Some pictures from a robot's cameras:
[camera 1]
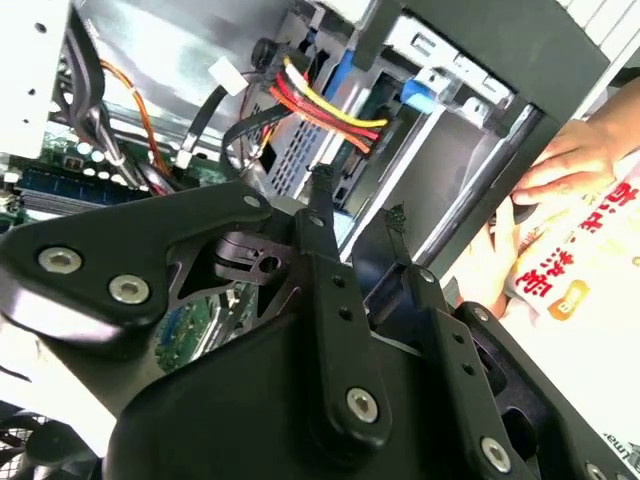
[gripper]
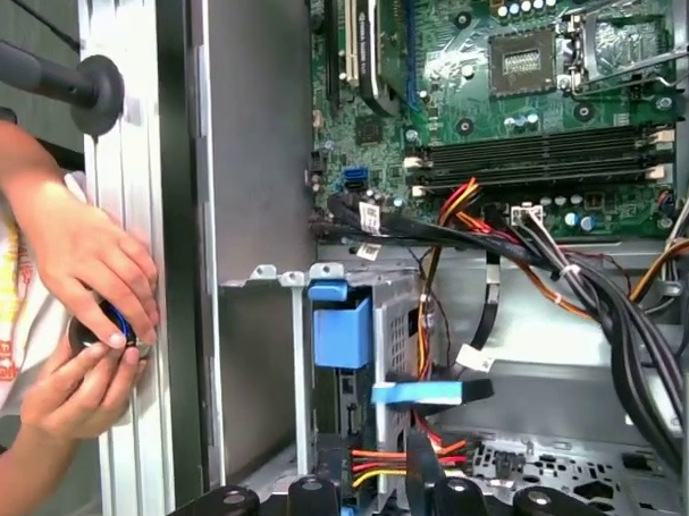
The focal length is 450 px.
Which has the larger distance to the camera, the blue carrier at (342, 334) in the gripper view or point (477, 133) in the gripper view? Point (477, 133) in the gripper view, it's more distant.
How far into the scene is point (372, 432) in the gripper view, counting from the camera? Estimated at 21.3cm.
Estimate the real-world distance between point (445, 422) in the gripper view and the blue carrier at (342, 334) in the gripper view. Roughly 18.6cm in a straight line.
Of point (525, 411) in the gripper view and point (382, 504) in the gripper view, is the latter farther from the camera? No
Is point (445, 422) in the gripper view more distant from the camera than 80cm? No
